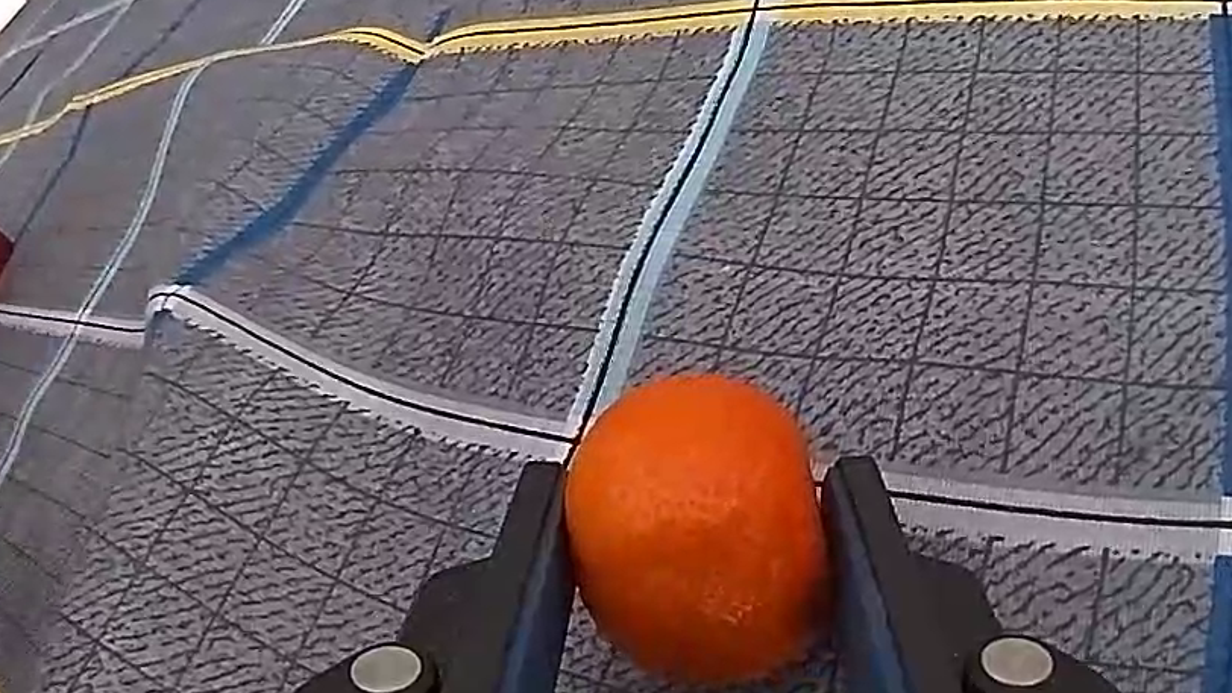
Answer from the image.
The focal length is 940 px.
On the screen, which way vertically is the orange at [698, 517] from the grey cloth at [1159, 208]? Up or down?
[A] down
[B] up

[A] down

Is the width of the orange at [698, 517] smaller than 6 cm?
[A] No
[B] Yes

[B] Yes

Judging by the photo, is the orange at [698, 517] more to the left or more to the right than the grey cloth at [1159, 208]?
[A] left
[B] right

[A] left

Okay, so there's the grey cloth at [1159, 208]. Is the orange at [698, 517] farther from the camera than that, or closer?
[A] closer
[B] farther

[A] closer

